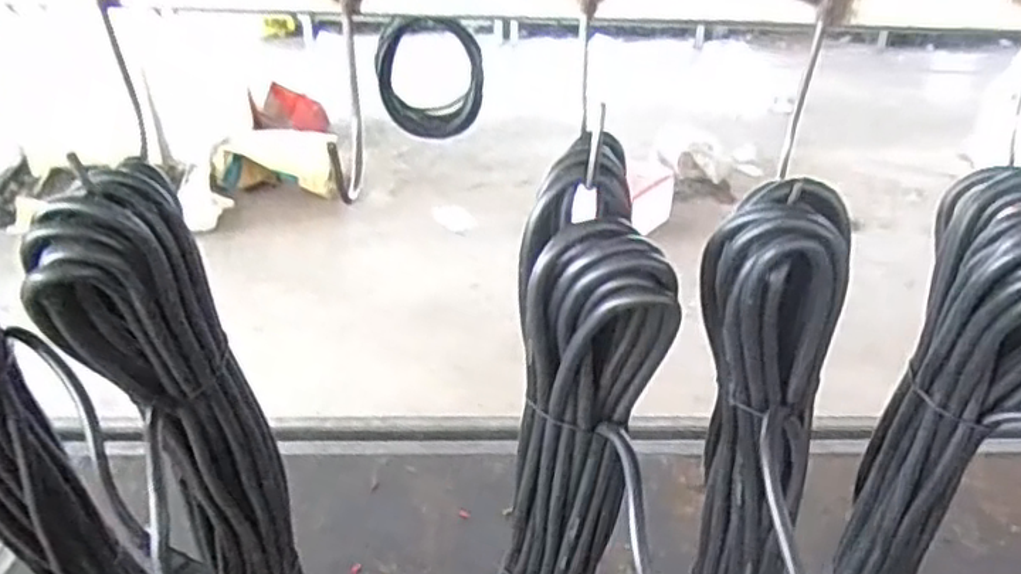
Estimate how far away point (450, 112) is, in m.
0.666
